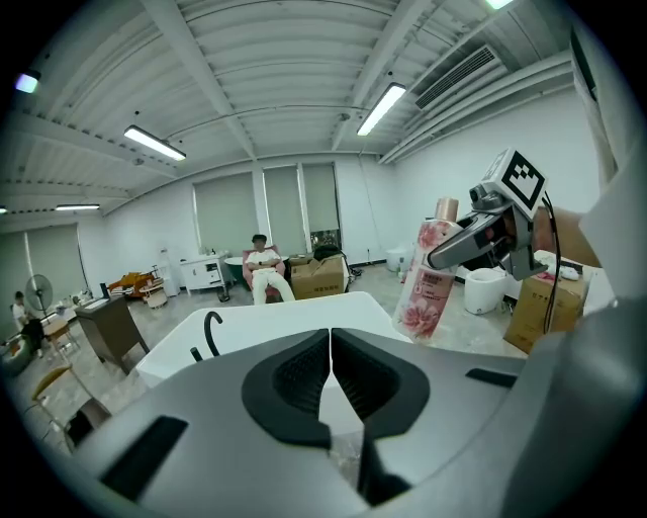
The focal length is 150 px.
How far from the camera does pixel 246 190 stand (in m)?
3.063

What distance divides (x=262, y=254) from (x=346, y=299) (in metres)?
1.782

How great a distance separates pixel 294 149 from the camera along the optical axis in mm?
2777

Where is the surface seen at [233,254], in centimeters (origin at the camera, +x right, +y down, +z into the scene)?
(-213.5, -7.4, 324.3)

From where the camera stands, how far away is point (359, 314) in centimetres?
99.1

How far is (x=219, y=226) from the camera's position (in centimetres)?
308.4

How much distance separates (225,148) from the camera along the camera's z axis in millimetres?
2283

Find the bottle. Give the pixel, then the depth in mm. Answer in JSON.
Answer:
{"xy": [429, 272], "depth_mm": 180}

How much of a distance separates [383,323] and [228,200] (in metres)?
3.757

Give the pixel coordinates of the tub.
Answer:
[484, 291]

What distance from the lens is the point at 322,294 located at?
216.2 centimetres

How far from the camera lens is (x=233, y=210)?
309.0 centimetres

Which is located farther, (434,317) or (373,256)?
(373,256)

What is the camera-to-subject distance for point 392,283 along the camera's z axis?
2.567 m

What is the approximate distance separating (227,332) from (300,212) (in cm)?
286.0

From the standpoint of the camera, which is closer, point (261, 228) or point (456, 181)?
point (456, 181)

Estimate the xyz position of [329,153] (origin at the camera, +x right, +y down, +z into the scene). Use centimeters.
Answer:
(10.3, -242.3, 313.0)

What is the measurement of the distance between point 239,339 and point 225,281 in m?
2.371
